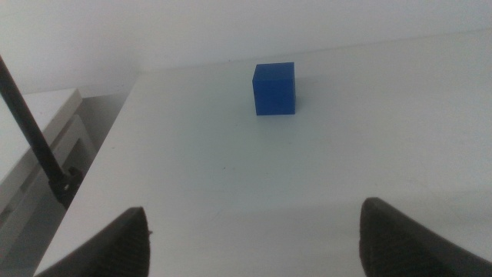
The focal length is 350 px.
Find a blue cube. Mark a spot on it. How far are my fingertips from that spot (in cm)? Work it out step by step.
Where the fingertips would meet: at (257, 229), depth ≈ 11.9 cm
Blue cube: at (274, 89), depth ≈ 40.9 cm
Forward = object depth − fingertip depth = 40.9 − 11.9 = 29.0 cm
Right of the fingertips ≈ 3.1 cm
Down from the fingertips ≈ -8.9 cm
Distance = √(forward² + right² + down²) = √(29.0² + 3.1² + (-8.9)²) = 30.5 cm
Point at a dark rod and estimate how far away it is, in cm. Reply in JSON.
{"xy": [31, 131], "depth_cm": 41.2}
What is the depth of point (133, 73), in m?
0.62
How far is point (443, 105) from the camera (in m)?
0.41
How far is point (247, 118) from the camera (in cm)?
44.2
